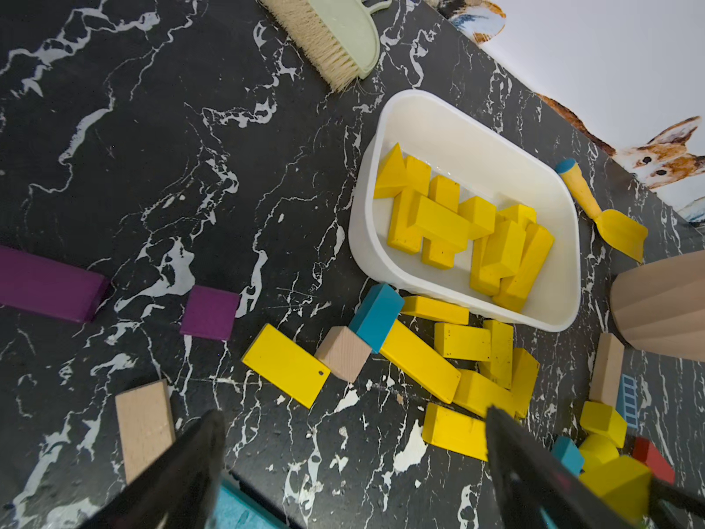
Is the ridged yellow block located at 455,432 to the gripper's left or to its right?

right

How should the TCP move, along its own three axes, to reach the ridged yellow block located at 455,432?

right: 8.7 cm, down: 15.9 cm, forward: 10.6 cm

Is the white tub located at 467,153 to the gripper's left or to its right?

right

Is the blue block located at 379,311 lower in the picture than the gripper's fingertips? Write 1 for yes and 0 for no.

0

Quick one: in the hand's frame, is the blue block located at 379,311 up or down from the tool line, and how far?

down: 5.8 cm

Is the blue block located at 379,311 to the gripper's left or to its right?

right

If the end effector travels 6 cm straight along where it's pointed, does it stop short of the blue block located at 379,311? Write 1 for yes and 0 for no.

1

